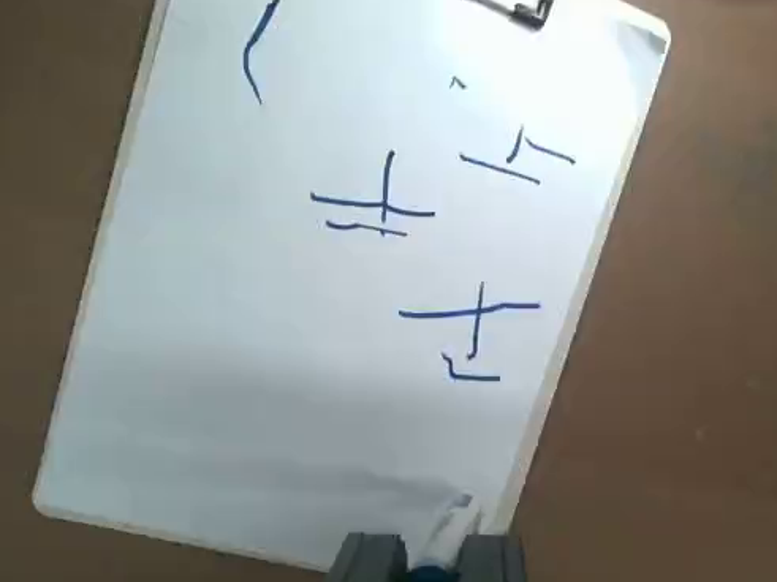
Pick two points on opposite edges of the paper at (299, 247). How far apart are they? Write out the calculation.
Real span ≈ 22.1 cm
Edges: (107, 199), (577, 318)
Span in pixels = √((577 − 107)² + (318 − 199)²) = 485 px
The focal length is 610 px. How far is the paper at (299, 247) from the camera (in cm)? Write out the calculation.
Depth = focal length × real span ÷ span in pixels = 610 × 22.1 ÷ 485 = 27.8 cm
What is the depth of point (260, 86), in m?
0.27
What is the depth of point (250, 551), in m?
0.30
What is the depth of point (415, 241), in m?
0.29
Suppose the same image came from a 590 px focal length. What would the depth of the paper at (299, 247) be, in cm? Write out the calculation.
Depth = focal length × real span ÷ span in pixels = 590 × 22.1 ÷ 485 = 26.9 cm
